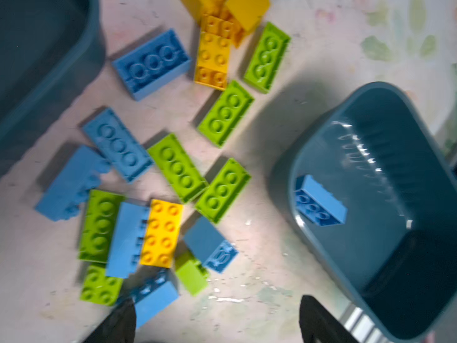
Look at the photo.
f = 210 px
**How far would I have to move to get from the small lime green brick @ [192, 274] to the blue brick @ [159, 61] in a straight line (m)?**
0.192 meters

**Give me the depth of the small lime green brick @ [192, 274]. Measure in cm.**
20.5 centimeters

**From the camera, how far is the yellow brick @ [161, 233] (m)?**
0.217 meters

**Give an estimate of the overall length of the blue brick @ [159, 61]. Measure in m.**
0.064 meters

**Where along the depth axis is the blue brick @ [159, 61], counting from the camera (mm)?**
197 millimeters

